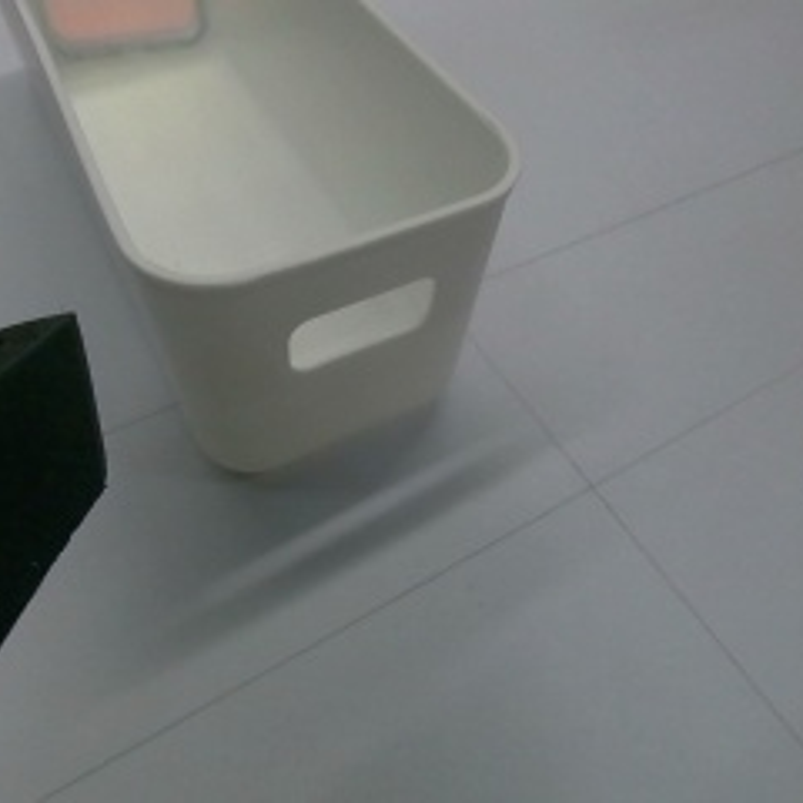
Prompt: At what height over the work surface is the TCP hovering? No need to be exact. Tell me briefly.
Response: I'd estimate 12 cm.

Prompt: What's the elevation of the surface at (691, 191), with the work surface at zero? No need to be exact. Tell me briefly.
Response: Its height is 0 cm.

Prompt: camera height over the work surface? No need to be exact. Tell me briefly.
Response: It's 20 cm up.

